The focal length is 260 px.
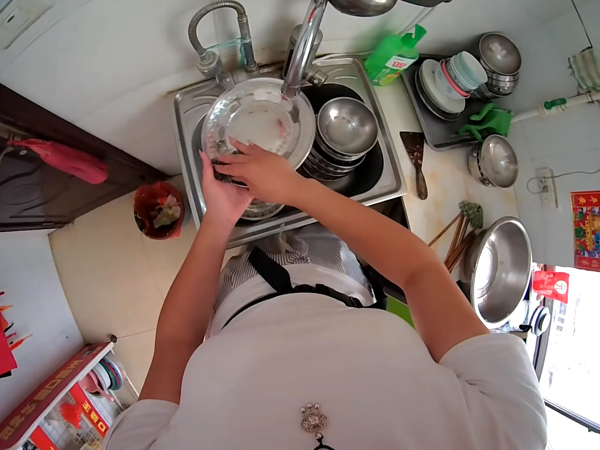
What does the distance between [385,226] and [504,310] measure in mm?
751

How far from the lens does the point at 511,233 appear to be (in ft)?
2.29

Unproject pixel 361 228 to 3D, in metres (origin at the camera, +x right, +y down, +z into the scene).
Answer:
(0.086, 0.005, 0.358)

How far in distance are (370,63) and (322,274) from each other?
1.912 ft

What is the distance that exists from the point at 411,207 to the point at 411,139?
8.13 inches

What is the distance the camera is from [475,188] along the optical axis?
0.76 meters

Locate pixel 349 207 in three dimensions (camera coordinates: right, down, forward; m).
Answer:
(0.070, -0.025, 0.362)

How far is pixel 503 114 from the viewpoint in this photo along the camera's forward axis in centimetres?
65.2

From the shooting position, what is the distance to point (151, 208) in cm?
117.0

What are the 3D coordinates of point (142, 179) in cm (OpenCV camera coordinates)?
(-82.7, -23.8, 117.5)

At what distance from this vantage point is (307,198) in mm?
375

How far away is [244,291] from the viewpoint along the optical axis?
38.5cm

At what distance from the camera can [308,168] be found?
2.291 feet

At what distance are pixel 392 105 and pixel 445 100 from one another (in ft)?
0.62

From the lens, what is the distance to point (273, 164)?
39.4 cm

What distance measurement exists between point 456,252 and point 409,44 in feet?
2.08

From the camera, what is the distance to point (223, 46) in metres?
0.44

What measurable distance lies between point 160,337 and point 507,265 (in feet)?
3.56
